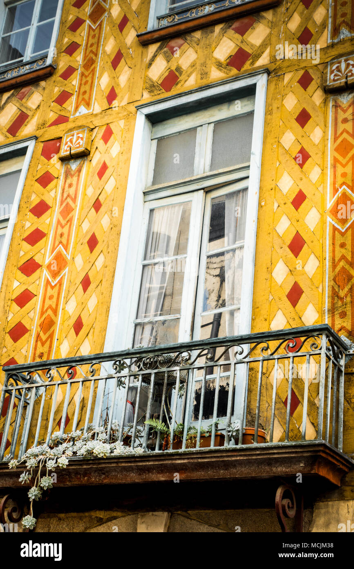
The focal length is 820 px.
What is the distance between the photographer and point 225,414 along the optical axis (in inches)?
278

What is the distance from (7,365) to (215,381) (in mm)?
2221

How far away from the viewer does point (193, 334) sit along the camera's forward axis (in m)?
7.64

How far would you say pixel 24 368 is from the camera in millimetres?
7516

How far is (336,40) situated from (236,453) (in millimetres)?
4209

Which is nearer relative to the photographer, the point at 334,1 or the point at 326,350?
the point at 326,350

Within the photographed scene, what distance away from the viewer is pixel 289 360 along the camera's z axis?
682cm

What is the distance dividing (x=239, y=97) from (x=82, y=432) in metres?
3.78

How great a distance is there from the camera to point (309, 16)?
8.18m

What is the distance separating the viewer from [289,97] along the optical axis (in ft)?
26.1

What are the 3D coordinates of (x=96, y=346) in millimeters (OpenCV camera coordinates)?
(-777, 599, 7914)

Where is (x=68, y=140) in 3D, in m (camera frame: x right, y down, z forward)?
(-1.22, -1.62, 9.23)

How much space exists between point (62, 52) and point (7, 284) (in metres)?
3.07

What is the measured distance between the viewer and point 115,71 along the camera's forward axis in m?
9.38

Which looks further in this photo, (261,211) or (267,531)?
(261,211)

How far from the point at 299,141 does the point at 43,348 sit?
326cm

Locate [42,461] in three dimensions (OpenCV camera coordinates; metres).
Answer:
(-1.11, 1.46, 6.78)

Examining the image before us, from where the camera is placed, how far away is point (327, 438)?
588 centimetres

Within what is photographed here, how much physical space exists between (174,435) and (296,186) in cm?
252

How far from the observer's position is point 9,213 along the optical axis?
949 cm
